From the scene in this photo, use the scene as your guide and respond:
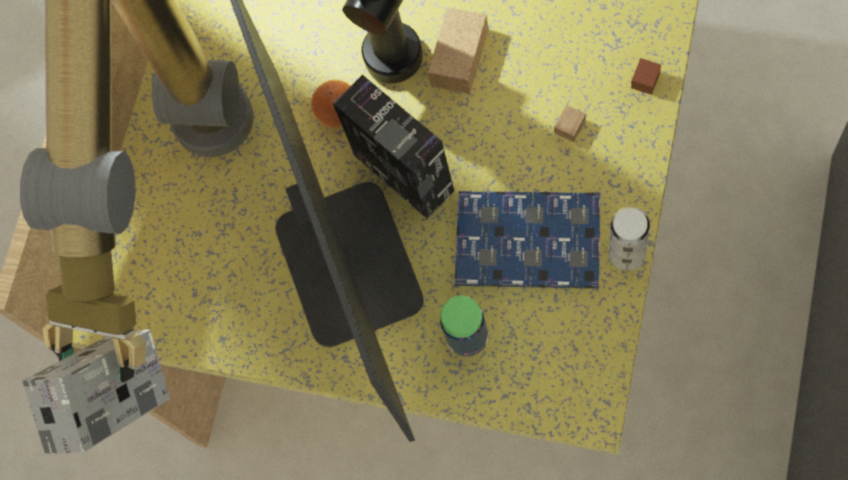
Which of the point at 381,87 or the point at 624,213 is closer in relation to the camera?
the point at 624,213

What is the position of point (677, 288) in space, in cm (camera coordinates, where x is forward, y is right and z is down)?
(281.6, 51.9, 9.9)

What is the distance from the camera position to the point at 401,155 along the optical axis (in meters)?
1.855

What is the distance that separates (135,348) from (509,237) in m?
0.606

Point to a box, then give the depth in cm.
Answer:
(458, 50), 205.8 cm

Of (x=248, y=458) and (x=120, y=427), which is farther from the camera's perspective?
(x=248, y=458)

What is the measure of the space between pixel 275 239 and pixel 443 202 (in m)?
0.256

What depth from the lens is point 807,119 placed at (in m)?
2.902

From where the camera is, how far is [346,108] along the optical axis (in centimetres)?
188.7

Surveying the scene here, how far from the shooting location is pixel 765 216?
9.332 ft

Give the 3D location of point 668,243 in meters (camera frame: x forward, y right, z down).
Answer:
(2.849, 0.506, 0.007)

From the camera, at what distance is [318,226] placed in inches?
61.76

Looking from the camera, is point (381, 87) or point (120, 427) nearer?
point (120, 427)

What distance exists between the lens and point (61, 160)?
1.567 m

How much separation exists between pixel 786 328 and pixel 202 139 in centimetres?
131.1

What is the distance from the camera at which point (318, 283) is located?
2.005 meters

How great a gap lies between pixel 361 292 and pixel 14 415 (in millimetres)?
1212

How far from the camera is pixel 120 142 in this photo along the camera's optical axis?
211.4cm
